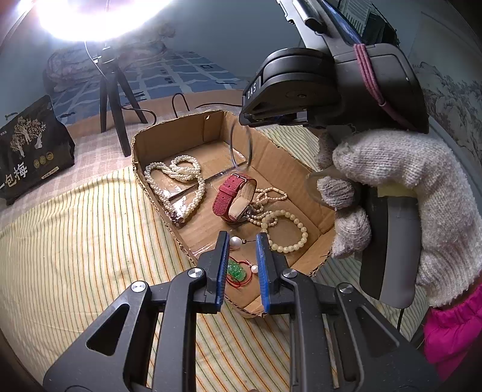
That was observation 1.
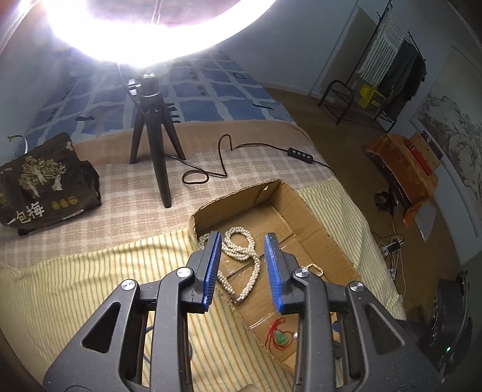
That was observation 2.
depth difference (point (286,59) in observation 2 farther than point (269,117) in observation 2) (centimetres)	82.2
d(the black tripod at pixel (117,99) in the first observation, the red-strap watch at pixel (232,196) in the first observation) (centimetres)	26.3
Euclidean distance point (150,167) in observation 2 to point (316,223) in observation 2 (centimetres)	30.9
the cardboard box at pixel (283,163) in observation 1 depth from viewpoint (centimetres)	25.5
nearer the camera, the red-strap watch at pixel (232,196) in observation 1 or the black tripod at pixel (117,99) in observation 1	red-strap watch
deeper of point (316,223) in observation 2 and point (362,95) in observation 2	point (362,95) in observation 2
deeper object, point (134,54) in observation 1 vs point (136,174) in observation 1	point (134,54) in observation 1
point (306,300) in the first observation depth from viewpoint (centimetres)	6.0
